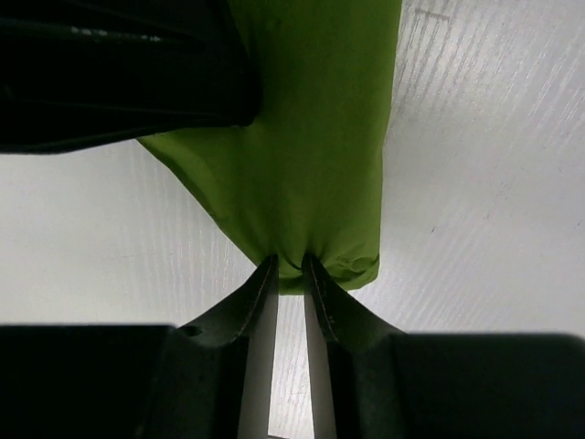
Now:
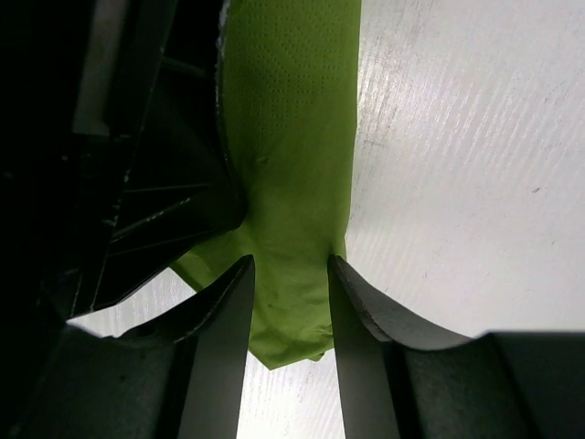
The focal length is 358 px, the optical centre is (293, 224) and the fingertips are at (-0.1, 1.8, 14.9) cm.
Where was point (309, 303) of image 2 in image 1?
[330, 228]
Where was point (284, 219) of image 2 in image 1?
[302, 114]
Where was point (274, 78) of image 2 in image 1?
out of view
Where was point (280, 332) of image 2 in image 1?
[293, 255]
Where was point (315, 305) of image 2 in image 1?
[337, 230]
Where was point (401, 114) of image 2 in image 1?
out of view
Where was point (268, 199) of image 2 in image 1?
[282, 85]
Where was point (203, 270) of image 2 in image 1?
[205, 175]
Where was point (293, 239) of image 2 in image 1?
[310, 146]
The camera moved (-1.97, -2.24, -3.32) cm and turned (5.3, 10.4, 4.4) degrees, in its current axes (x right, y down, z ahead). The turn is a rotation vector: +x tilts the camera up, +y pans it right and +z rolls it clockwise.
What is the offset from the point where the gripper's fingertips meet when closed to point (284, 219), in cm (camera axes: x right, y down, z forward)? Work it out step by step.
Match in image 1: (302, 114)
Lens distortion: small
With the camera's turn undone = (302, 114) rotated by (-5.3, -10.4, -4.4) degrees = (230, 150)
Shift in y = 150 − 219 = -69 px
Pixels from centre = 150 − 224 = -74 px
Depth = (focal length × move down − pixels from centre × move ahead) / shift = (358 × (-2.24) − (-74) × (-3.32)) / (-69) = (-801.92 − 245.68) / (-69) = -1047.6 / (-69) = 15.2 cm
Right of the camera = (x − centre x) × depth / focal length = (284 − 293) × 15.2 / 358 = -0.4 cm
Down from the camera = (y − centre y) × depth / focal length = (219 − 224) × 15.2 / 358 = -0.2 cm
From the fingertips = (right, down, depth) − fingertips = (-0.4, -0.2, 15.2) − (-0.1, 1.8, 14.9) = (-0.3, -2.0, 0.3) cm
Would the fingertips close on that exact spot? no
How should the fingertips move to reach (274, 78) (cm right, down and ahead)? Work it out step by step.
Match in image 1: out of view, so can't triangulate
Depth by eye ≈ 13.0 cm
Right of the camera = (x − centre x) × depth / focal length = (274 − 293) × 13.0 / 358 = -0.7 cm
Down from the camera = (y − centre y) × depth / focal length = (78 − 224) × 13.0 / 358 = -5.3 cm
From the fingertips = (right, down, depth) − fingertips = (-0.7, -5.3, 13.0) − (-0.1, 1.8, 14.9) = (-0.6, -7.1, -1.9) cm
Would the fingertips close on that exact spot? no
